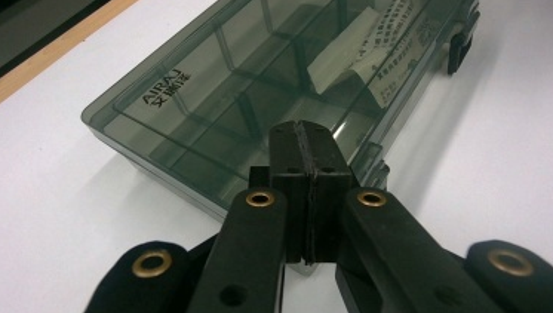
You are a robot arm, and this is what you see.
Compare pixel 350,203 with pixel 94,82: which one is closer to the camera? The closer one is pixel 350,203.
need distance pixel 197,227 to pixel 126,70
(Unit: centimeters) Approximately 17.3 cm.
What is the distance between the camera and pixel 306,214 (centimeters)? Pixel 306,214 sits about 9.0 cm away.
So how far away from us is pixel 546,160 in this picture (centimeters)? Its depth is about 14.6 cm.
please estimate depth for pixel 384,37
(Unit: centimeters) Depth: 17.1 cm.
